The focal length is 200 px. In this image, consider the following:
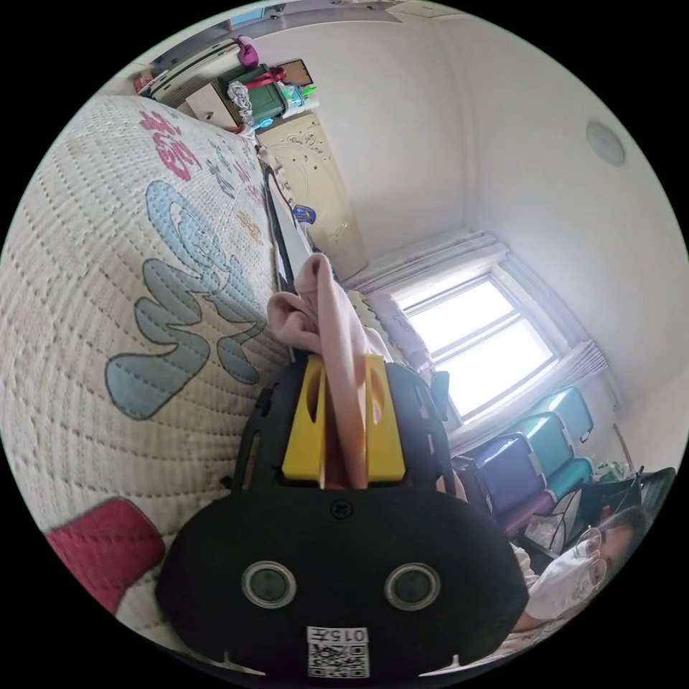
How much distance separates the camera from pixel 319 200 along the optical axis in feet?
6.27

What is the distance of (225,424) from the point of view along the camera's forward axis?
0.10 meters

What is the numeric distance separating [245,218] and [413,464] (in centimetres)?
38.9

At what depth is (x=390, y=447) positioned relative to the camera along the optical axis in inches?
2.71

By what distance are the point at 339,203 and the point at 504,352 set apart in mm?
2719

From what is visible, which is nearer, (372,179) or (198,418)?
(198,418)

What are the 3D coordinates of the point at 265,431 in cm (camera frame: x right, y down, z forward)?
(-3.3, 3.2, 7.4)

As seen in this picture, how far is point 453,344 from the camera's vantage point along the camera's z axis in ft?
7.61

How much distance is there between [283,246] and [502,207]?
3156 mm

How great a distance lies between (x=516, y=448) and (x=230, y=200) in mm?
1684

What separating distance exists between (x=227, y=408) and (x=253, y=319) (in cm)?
10.3

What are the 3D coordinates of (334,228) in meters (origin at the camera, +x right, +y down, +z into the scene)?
(-0.171, -1.575, 2.300)

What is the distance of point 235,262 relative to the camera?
19.1 cm

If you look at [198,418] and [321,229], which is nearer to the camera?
[198,418]

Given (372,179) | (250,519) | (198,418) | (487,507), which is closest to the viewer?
(250,519)

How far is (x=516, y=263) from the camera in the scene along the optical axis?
215.3 centimetres

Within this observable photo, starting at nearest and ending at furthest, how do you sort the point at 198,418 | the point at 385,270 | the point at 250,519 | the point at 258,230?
the point at 250,519 → the point at 198,418 → the point at 258,230 → the point at 385,270

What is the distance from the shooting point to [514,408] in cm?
137.6

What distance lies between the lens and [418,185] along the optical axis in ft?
6.89

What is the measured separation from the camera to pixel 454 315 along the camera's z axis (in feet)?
8.33

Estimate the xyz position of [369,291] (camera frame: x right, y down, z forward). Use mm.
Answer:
(286, -793, 2557)

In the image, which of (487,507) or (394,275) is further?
(394,275)

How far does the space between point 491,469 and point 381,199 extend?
304.8cm
